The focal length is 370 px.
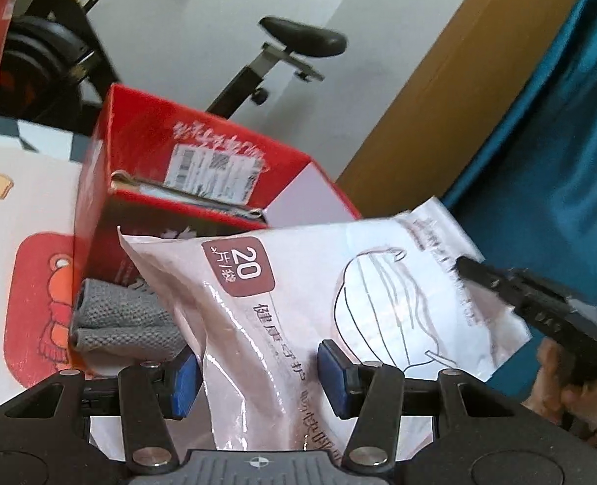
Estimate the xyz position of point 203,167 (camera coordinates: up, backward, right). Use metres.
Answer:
(0.100, -0.466, -0.124)

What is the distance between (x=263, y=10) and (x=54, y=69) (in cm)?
71.1

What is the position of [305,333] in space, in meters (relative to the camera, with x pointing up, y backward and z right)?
(-0.040, -0.159, 0.003)

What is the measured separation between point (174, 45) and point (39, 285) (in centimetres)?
105.4

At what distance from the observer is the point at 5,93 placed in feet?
2.12

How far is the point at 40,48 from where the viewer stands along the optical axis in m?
0.62

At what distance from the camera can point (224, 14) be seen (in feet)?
3.36

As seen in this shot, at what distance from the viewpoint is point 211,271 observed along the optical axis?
0.15 metres

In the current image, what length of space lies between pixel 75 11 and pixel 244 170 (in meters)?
0.65

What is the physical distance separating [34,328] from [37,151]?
0.924 ft

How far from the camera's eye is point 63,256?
11.41 inches

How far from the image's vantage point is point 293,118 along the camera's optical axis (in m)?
1.22

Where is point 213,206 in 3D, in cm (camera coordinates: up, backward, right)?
(5.1, -49.3, -11.6)

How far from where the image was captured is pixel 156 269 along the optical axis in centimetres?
15.0

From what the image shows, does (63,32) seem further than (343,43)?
No

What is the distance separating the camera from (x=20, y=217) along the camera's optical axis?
0.29 metres

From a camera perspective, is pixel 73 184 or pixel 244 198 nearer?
pixel 73 184

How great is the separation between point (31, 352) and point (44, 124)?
81.6cm

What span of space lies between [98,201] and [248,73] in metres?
0.83

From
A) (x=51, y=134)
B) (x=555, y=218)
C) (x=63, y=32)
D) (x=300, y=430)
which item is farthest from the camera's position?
(x=63, y=32)

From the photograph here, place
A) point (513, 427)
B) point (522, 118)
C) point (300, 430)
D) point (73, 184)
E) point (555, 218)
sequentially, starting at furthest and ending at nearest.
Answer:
point (522, 118)
point (555, 218)
point (73, 184)
point (300, 430)
point (513, 427)

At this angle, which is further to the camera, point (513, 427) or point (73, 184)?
point (73, 184)

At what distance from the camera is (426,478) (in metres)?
0.05
